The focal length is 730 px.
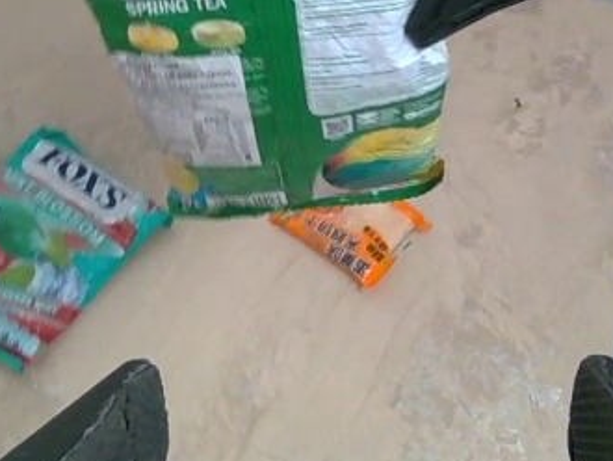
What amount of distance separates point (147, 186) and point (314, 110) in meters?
0.320

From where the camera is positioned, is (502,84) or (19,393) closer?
(19,393)

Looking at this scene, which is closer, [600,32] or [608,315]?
[608,315]

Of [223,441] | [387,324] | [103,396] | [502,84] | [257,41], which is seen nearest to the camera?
[103,396]

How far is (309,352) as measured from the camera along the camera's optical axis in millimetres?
507

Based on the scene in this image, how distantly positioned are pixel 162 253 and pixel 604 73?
42.3 centimetres

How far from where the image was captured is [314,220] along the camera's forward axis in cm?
54.5

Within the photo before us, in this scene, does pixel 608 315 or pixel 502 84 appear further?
pixel 502 84

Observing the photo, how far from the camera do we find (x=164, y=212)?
0.541m

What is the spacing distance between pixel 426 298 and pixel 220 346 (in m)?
0.149

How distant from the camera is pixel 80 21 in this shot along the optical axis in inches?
25.95

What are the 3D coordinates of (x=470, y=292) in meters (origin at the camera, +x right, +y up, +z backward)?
(0.120, -0.045, -0.529)

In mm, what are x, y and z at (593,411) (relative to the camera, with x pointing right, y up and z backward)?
(34, -21, -87)

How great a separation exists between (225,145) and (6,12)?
0.478 metres

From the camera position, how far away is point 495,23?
669 millimetres

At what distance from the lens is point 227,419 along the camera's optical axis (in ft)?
1.592

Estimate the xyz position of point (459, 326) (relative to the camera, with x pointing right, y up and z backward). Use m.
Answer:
(0.109, -0.067, -0.517)

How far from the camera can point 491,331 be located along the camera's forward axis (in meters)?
0.515

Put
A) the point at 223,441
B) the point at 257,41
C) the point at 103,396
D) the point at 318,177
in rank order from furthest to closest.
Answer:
the point at 223,441 > the point at 318,177 > the point at 257,41 > the point at 103,396

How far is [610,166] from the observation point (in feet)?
1.926

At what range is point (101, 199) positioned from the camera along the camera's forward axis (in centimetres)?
53.0

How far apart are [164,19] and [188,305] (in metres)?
0.308

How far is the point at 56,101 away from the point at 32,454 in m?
0.582
